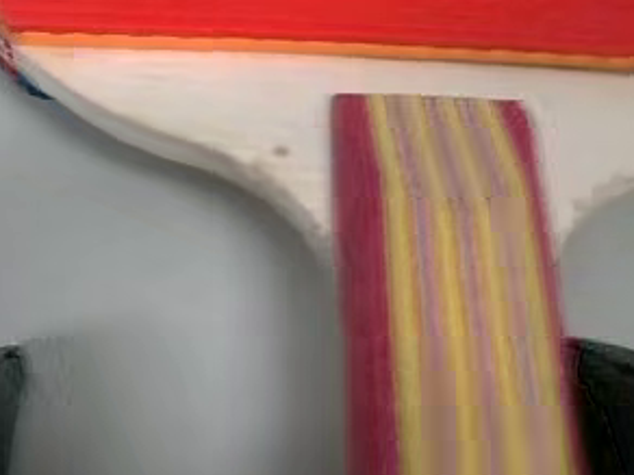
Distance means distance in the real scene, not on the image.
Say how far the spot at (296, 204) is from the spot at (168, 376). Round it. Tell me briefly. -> roughly 1 inch
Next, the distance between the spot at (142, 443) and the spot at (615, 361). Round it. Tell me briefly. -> Around 2 inches, point to point.
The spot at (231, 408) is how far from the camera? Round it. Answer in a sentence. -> The camera is 4 inches from the spot at (231, 408).
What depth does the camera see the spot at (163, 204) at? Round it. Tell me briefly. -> Close to 5 inches.
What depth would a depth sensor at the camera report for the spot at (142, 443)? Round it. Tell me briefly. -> 4 inches.
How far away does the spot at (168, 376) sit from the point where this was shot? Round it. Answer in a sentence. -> I'd say 4 inches.
